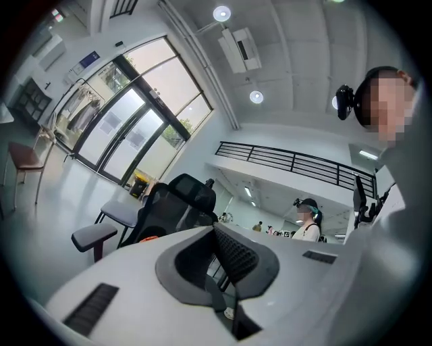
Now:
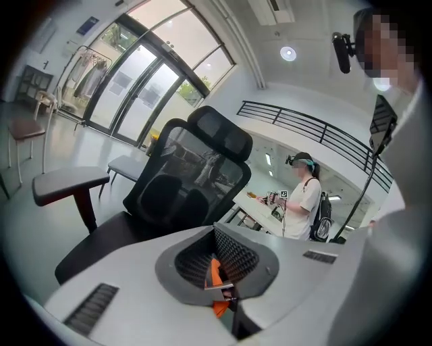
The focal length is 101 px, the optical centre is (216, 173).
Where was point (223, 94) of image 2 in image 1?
[202, 136]
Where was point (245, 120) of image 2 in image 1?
[222, 159]
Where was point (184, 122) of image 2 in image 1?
[166, 185]
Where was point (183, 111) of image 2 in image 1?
[167, 153]
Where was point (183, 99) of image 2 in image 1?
[167, 140]
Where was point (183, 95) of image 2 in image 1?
[167, 136]
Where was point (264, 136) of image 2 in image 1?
[241, 172]
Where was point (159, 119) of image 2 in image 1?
[144, 160]
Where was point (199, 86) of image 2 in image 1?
[181, 131]
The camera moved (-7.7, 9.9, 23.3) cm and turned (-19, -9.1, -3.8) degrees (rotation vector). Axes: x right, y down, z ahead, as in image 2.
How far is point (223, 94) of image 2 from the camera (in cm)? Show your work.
In image 1: (202, 136)
Lens distortion: too large to triangulate
Depth ≈ 301.6 cm
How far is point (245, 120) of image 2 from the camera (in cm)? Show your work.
In image 1: (222, 159)
Lens distortion: small
Corrected for the turn = (222, 159) rotated by (19, 9.1, 3.8) degrees = (242, 122)
Shift in x = 242 − 245 = -3 px, too small to triangulate
Depth ≈ 322.8 cm
